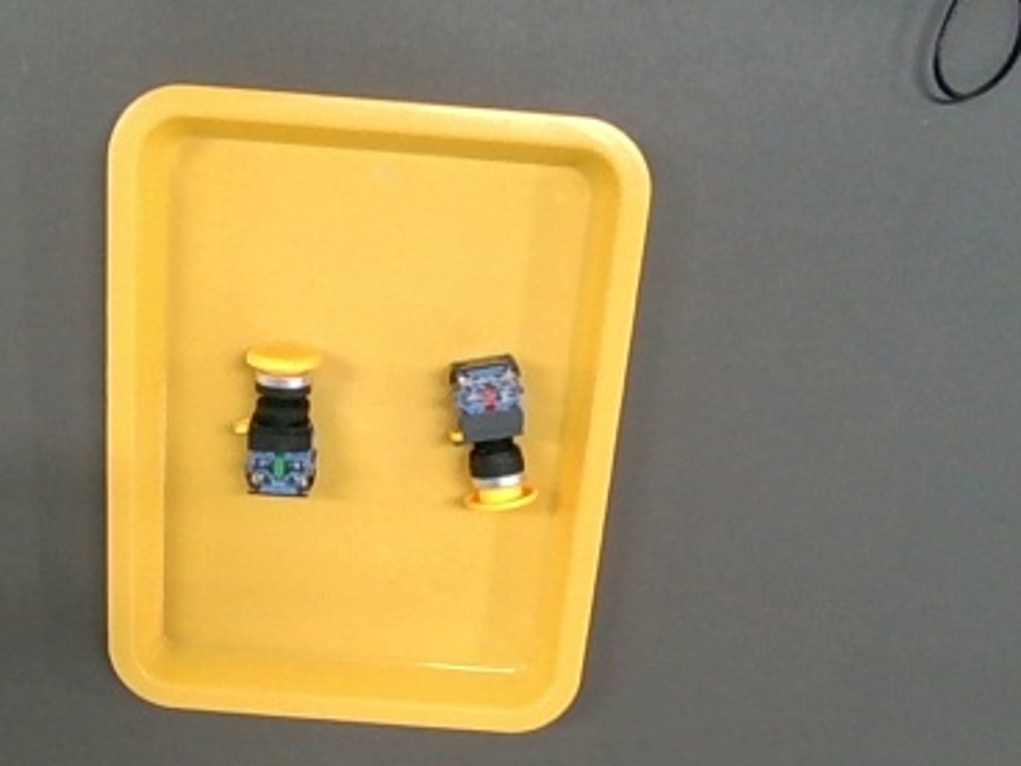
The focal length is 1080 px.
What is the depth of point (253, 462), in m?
0.565
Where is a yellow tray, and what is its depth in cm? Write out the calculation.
Location: (403, 240)
Opposite edges: (337, 717), (385, 102)
Size in pixels = √((385 - 337)² + (717 - 102)²) = 617 px
Actual size ≈ 33.2 cm
Depth = focal length × actual size / size in pixels = 1080 × 33.2 / 617 = 58.1 cm
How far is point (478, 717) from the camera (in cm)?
61.6
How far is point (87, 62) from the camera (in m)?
0.537
